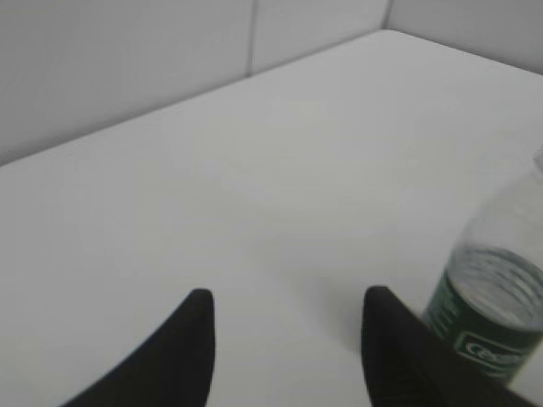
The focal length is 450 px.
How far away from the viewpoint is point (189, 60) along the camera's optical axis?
547 millimetres

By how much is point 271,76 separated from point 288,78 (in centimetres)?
2.5

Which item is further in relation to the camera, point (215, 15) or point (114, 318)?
point (215, 15)

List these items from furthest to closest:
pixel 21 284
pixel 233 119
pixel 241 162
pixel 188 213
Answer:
pixel 233 119 > pixel 241 162 > pixel 188 213 > pixel 21 284

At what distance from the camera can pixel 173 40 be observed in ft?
1.688

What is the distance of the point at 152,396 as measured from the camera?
0.074 m

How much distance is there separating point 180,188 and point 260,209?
0.252 ft

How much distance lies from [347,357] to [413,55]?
621 mm

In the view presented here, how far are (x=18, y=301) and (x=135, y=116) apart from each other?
0.924 feet

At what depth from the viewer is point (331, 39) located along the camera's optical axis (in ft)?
2.464

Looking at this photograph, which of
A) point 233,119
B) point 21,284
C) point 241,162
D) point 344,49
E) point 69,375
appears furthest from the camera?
point 344,49

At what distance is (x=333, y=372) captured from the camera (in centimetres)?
27.3

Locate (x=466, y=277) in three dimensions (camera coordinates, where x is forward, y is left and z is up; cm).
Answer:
(22.1, -9.5, -3.6)

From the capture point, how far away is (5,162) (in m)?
0.433

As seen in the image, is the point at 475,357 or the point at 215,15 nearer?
the point at 475,357

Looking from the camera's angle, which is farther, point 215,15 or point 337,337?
point 215,15

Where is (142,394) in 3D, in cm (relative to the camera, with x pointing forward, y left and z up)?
(7.4, 2.1, -3.1)

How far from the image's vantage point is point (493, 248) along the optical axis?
0.210 m

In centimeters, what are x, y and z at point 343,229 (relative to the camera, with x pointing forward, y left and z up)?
(38.1, -6.1, -2.2)

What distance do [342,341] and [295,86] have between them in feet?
1.346

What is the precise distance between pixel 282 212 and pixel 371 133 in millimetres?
192

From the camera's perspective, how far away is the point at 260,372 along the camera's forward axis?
0.885 ft

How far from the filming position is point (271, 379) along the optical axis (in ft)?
0.876
